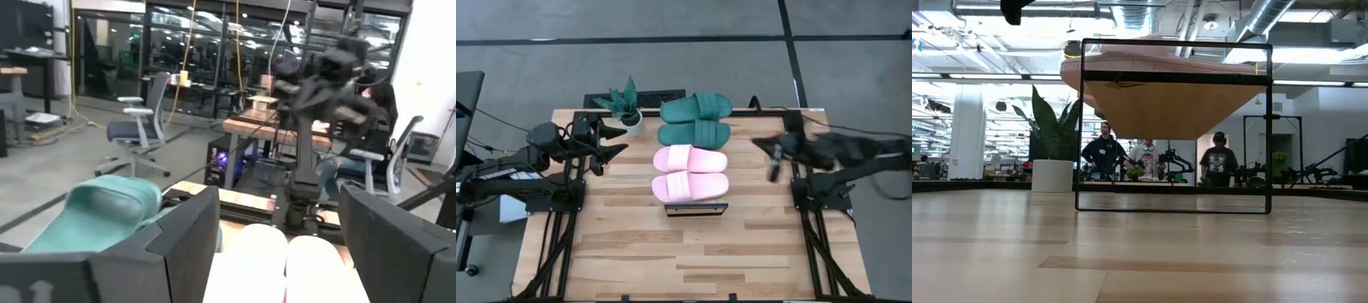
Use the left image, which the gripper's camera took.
Measured along the approach axis, the fingertips are short of the green slide at column 98, row 213 by 226 millimeters.
In tool coordinates, the vertical delta from the gripper's pointing axis to the green slide at column 98, row 213 is 155 millimeters down.
Right now, the pink slides at column 283, row 255 are 309 millimeters from the gripper tips.
The off-center distance of the green slide at column 98, row 213 from the gripper centerline is 213 millimeters left.
